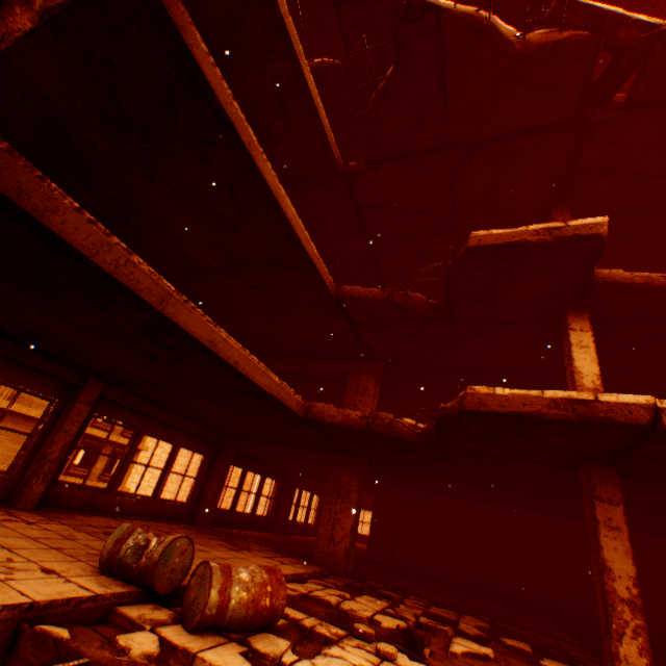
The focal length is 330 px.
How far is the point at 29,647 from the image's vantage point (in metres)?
2.53

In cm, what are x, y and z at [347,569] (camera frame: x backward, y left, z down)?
(-809, -34, 575)

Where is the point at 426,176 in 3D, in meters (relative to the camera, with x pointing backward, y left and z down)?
(-8.12, -2.27, -3.82)

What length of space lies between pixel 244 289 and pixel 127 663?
23.6 ft

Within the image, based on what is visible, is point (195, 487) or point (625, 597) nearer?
point (625, 597)

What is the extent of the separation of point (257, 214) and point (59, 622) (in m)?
5.88

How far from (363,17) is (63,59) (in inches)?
261

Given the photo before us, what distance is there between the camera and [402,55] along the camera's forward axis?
6.20m

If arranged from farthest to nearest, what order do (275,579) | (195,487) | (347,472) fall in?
(195,487)
(347,472)
(275,579)

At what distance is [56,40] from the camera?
14.2ft

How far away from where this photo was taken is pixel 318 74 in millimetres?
9117

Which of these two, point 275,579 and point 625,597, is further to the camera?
point 625,597

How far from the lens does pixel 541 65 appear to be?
5.87 m

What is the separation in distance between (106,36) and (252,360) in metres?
4.56

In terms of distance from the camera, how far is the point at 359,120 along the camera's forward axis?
10.2 meters

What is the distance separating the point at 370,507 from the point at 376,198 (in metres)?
20.4

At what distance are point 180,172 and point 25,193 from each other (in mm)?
3588

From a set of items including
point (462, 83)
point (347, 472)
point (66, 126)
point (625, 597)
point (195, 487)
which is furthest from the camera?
point (195, 487)

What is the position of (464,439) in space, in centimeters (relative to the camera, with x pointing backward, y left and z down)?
(-578, -229, 185)

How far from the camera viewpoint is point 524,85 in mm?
6191

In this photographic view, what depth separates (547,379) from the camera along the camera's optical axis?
30.7 feet

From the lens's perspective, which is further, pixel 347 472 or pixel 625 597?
pixel 347 472

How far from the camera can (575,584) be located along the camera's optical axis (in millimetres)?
10109
